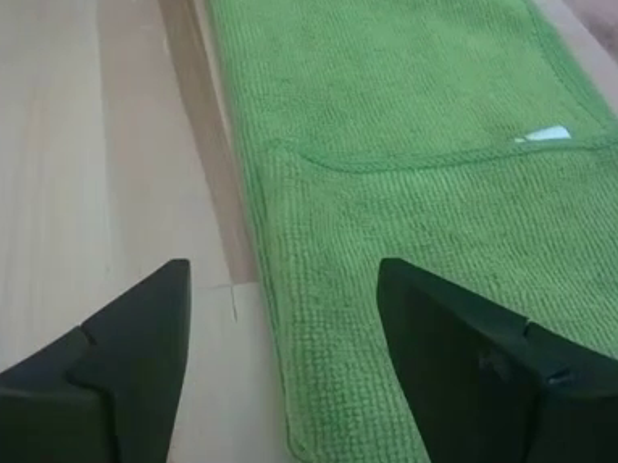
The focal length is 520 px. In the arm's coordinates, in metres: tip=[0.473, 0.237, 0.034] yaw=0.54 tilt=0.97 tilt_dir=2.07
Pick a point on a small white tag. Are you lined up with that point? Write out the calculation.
Small white tag: pixel (546, 136)
Spot straight below the gripper: (265, 344)
Offset right in the picture ≈ 0.109 m
Offset up in the picture ≈ 0.080 m
Picture right, in the arm's axes = (cos(yaw), sin(yaw)) = (cos(0.54), sin(0.54)) = (0.858, 0.514)
Picture up, in the arm's axes = (-sin(yaw), cos(yaw)) = (-0.514, 0.858)
Move = offset right · picture right + offset up · picture up = 0.109 · (0.858, 0.514) + 0.080 · (-0.514, 0.858) = (0.052, 0.125) m
New position = tip + move = (0.473, 0.237) + (0.052, 0.125) = (0.525, 0.362) m
Length of the move = √(0.052² + 0.125²) = 0.135 m
Lined up (within 0.02 m)? 0.135 ≥ 0.02, so no
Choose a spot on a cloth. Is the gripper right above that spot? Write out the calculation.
Cloth: pixel (426, 216)
Spot straight below the gripper: (265, 344)
Offset right in the picture ≈ 0.055 m
Offset up in the picture ≈ 0.044 m
Picture right, in the arm's axes = (cos(yaw), sin(yaw)) = (cos(0.54), sin(0.54)) = (0.858, 0.514)
Picture up, in the arm's axes = (-sin(yaw), cos(yaw)) = (-0.514, 0.858)
Move = offset right · picture right + offset up · picture up = 0.055 · (0.858, 0.514) + 0.044 · (-0.514, 0.858) = (0.025, 0.066) m
New position = tip + move = (0.473, 0.237) + (0.025, 0.066) = (0.498, 0.303) m
Length of the move = √(0.025² + 0.066²) = 0.071 m
Lined up (within 0.02 m)? 0.071 ≥ 0.02, so no
